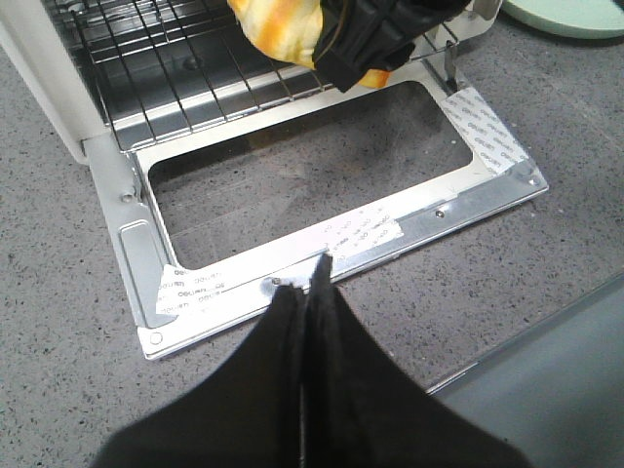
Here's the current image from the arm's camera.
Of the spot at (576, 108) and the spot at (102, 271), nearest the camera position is the spot at (102, 271).
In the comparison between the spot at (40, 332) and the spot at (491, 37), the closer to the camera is the spot at (40, 332).
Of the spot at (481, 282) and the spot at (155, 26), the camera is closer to the spot at (481, 282).
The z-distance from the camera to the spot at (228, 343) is 30.9 centimeters.
